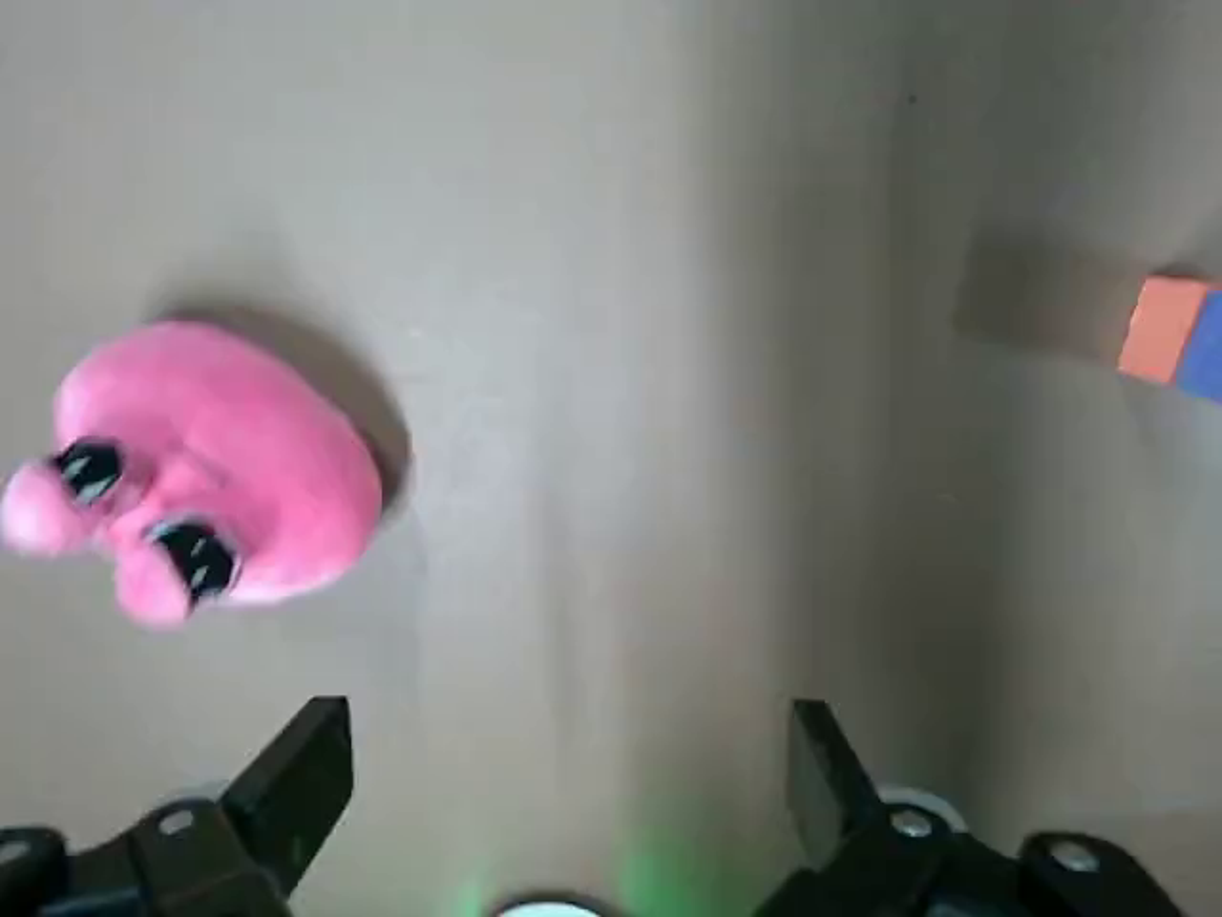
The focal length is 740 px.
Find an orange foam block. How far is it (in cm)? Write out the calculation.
Position in the image: (1169, 304)
Opposite edges: (1141, 377), (1179, 279)
Span in pixels = sqrt((1179 - 1141)^2 + (377 - 279)^2) = 105 px
Actual span ≈ 6.3 cm
Depth = focal length * actual span / span in pixels = 740 * 6.3 / 105 = 44.4 cm
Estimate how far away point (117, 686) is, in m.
0.59
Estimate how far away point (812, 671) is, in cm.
58.8
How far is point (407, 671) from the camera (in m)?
0.59
